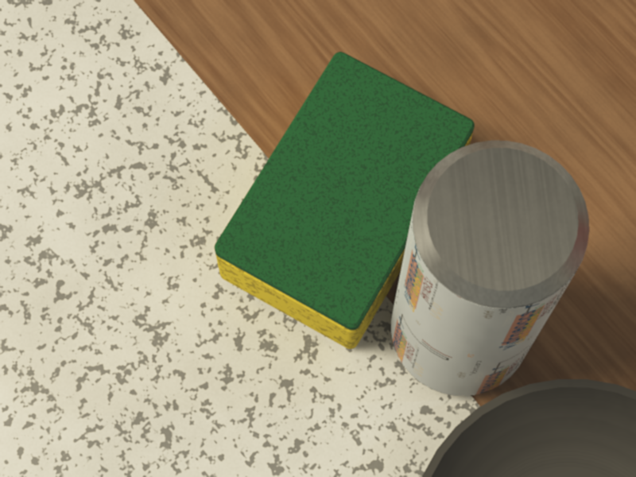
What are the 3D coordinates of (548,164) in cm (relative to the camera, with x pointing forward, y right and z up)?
(42.8, 6.9, 2.2)

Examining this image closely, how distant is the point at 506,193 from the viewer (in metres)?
0.425

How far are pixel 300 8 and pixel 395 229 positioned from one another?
120 millimetres

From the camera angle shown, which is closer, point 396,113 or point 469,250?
point 469,250

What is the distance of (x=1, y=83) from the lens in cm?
58.3

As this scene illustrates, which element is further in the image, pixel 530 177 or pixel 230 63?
pixel 230 63

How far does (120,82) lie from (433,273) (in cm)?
21.2

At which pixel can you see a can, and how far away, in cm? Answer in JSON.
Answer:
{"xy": [485, 264], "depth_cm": 41.8}

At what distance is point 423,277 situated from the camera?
1.423 ft

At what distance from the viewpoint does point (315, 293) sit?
517 mm

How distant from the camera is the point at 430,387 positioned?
537 millimetres

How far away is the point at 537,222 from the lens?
422mm

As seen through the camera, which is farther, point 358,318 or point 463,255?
point 358,318

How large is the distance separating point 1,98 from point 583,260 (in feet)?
0.800

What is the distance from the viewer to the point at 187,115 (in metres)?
0.578

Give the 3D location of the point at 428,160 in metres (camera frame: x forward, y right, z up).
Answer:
(0.534, 0.041, 0.029)

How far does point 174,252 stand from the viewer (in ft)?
1.838
